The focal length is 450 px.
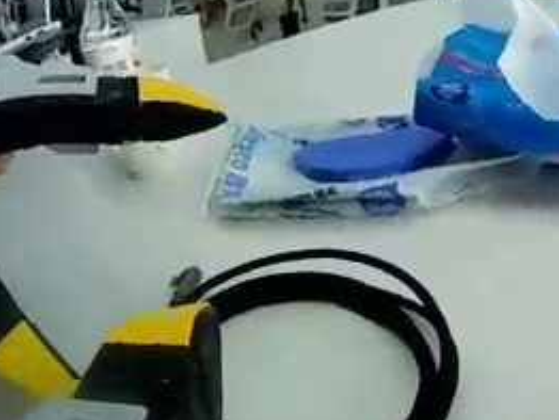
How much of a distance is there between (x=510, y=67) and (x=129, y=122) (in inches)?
8.00

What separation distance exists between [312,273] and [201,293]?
0.200ft

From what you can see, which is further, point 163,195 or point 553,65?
point 163,195

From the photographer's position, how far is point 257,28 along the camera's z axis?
408.5 centimetres

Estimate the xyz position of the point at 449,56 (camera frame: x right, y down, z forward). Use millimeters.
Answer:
(98, -91, 241)

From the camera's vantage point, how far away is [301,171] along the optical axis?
1.010ft

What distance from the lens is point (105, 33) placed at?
1.284 feet

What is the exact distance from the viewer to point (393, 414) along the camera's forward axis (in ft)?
0.496

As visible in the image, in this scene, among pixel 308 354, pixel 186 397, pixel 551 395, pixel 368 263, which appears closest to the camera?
pixel 186 397

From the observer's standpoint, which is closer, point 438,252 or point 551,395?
point 551,395

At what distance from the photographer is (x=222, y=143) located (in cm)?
41.9

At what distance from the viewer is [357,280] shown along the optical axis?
8.67 inches

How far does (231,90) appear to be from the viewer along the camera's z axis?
579 mm

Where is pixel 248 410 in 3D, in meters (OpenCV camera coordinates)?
(-0.018, 0.080, 0.170)

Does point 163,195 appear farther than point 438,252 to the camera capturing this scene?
Yes

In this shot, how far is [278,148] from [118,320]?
0.589 feet

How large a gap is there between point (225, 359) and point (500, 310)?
0.122 metres

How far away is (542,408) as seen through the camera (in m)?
0.130

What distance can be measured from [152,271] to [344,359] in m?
0.136

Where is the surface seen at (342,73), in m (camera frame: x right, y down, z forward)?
(0.076, -0.169, 0.541)

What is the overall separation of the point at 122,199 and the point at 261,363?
0.222m

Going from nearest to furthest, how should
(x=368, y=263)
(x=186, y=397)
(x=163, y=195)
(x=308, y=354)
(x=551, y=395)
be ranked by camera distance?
(x=186, y=397) → (x=551, y=395) → (x=308, y=354) → (x=368, y=263) → (x=163, y=195)

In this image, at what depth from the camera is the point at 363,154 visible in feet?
0.960
